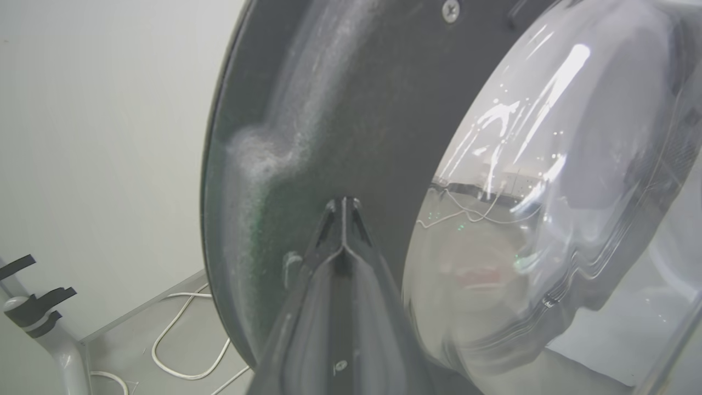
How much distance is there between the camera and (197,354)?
2.179 ft

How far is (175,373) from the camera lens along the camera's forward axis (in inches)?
24.63

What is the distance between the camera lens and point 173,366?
63.9 centimetres
